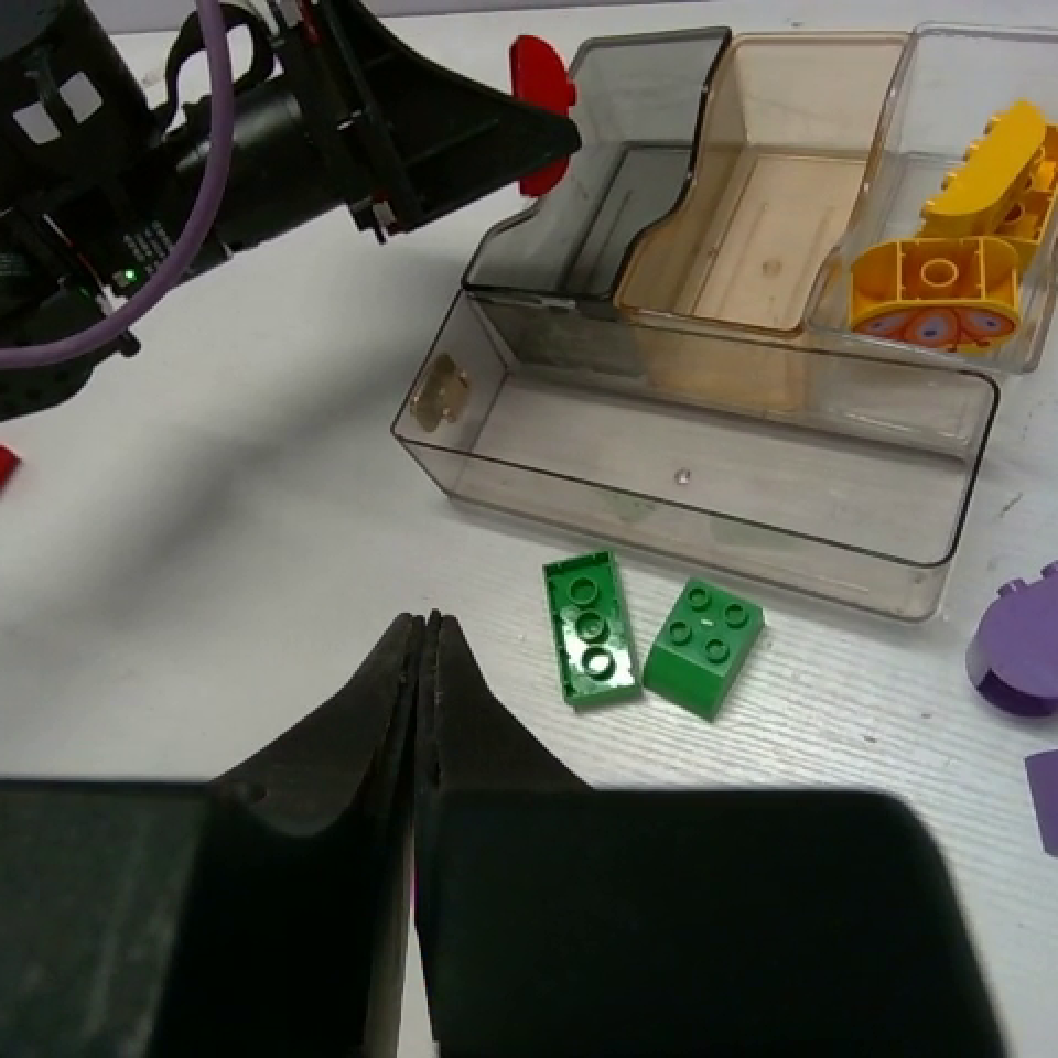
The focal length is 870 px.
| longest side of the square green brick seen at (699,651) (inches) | 2 |
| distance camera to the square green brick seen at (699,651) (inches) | 13 |
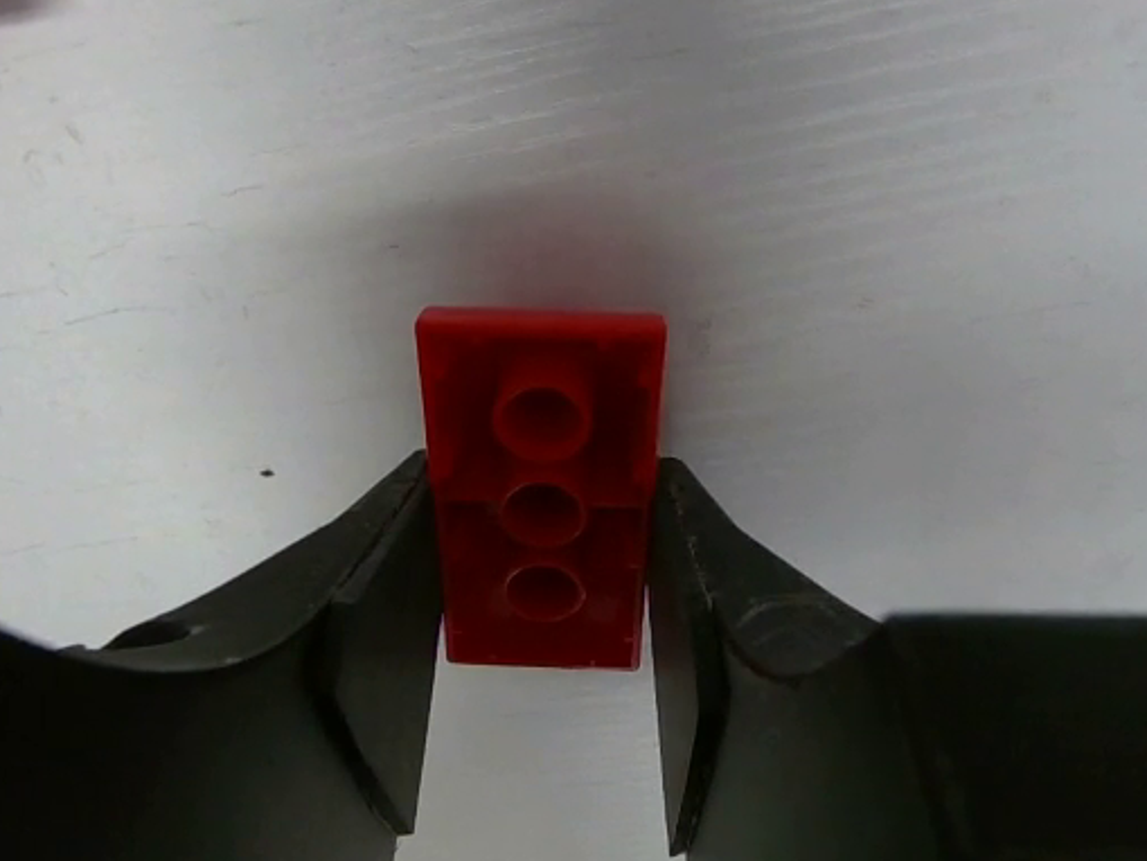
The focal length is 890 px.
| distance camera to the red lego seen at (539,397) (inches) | 5 |
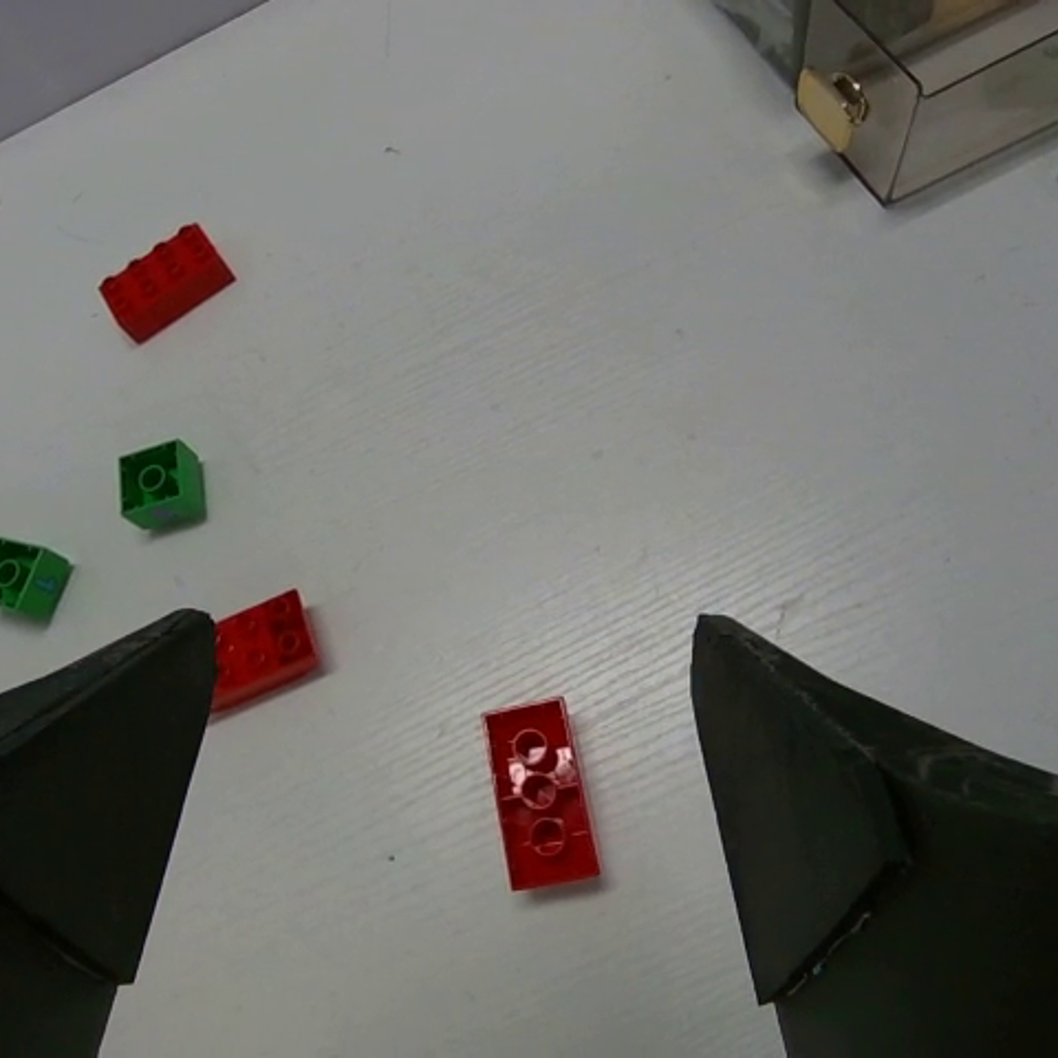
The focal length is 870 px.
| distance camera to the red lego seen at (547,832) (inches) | 12 |
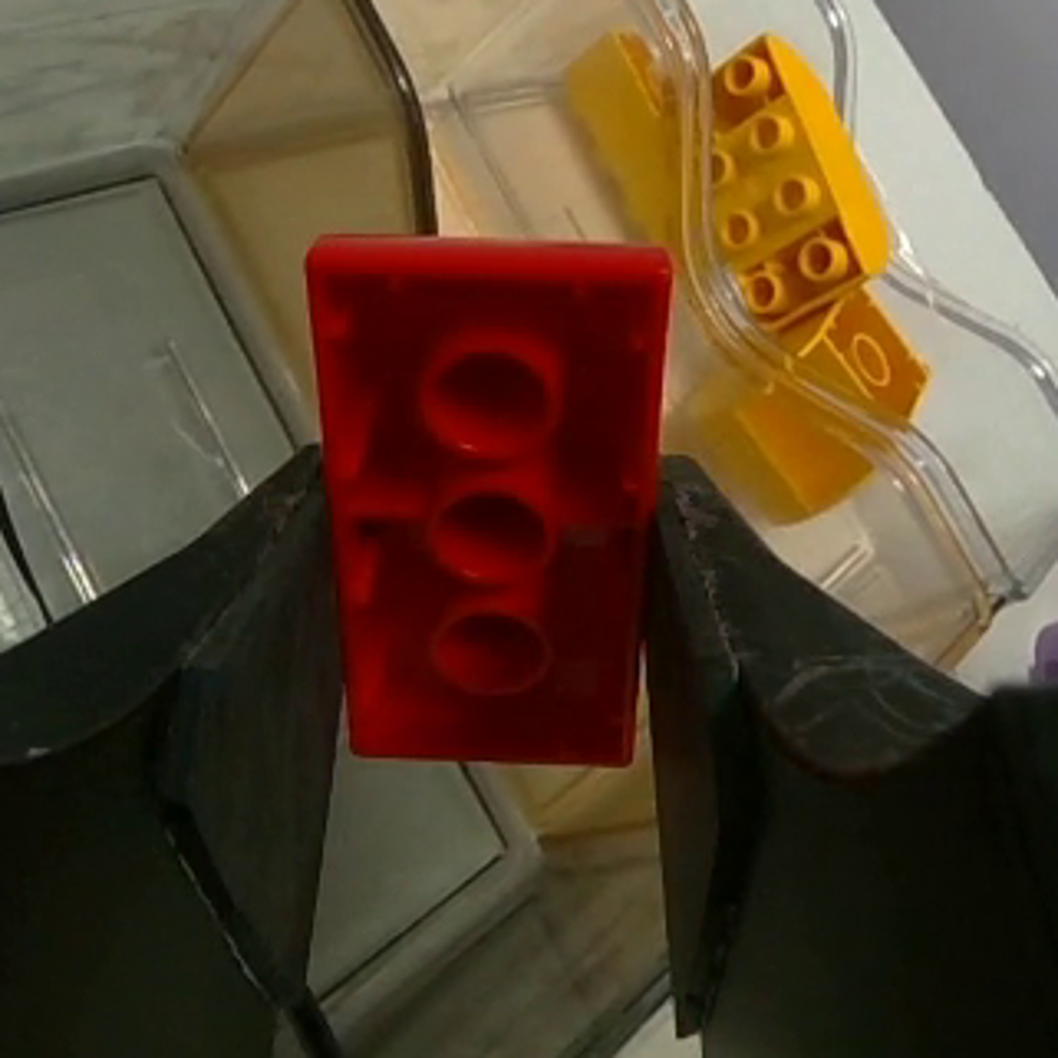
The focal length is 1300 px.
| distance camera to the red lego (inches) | 5 |
